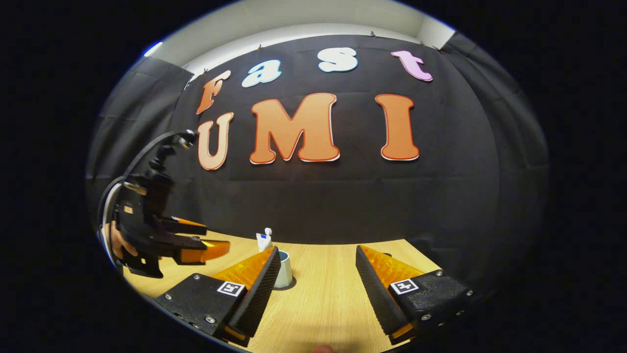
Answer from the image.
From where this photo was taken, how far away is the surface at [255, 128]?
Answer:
It's about 58.8 centimetres away.
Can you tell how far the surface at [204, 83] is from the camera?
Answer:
It's 65.8 centimetres away.
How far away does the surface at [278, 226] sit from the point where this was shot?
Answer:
Estimated at 62.5 centimetres.
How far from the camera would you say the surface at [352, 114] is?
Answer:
Looks like 51.0 centimetres.
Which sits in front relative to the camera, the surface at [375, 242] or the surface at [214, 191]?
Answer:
The surface at [375, 242], it seems.
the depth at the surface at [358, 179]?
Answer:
It's about 54.0 centimetres away.
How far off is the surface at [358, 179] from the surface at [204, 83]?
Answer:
My estimate is 120.0 centimetres.
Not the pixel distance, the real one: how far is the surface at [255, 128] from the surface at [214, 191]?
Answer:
approx 40.9 centimetres
